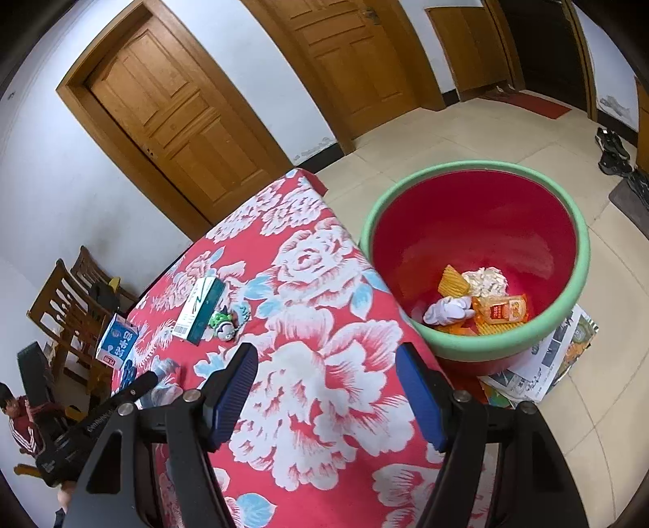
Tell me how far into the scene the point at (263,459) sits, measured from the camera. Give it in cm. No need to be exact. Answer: 15 centimetres
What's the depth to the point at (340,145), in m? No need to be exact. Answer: 1.58 metres
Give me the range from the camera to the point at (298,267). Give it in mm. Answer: 252 millimetres
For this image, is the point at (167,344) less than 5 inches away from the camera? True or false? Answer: false
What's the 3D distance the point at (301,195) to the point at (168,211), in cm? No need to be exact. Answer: 172 centimetres
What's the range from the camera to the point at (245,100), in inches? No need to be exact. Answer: 47 inches
